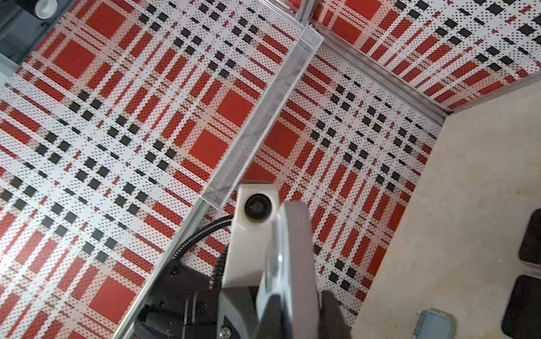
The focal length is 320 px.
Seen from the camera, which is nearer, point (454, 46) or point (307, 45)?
point (454, 46)

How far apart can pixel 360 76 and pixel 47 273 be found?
847 mm

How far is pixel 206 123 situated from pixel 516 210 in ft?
2.111

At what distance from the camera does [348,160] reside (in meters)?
0.834

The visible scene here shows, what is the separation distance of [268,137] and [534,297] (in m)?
0.588

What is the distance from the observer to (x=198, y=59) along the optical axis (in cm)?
81.6

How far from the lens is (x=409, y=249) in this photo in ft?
2.202

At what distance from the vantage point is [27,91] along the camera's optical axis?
0.773 m

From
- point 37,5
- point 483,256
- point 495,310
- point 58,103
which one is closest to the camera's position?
point 495,310

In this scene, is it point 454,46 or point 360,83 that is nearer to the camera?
point 454,46

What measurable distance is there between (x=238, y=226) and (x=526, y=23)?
23.80 inches

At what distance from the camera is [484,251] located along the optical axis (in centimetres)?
47.7

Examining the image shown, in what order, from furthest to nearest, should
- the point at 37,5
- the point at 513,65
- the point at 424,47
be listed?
the point at 37,5, the point at 424,47, the point at 513,65

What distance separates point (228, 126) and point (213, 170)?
10.7 centimetres

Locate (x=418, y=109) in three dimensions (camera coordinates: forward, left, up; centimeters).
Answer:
(85.0, -41.2, 15.6)

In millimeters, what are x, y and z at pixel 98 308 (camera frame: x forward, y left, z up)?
(759, 361, -270)

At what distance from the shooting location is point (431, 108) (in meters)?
0.840

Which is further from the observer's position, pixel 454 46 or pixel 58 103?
pixel 58 103

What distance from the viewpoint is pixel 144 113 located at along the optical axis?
2.607 feet

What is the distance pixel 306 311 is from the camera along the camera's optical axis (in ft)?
0.275

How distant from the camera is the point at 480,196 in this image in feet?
1.767

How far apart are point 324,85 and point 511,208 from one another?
51.0 centimetres

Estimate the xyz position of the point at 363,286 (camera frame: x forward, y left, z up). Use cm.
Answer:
(81.3, -23.2, -26.3)
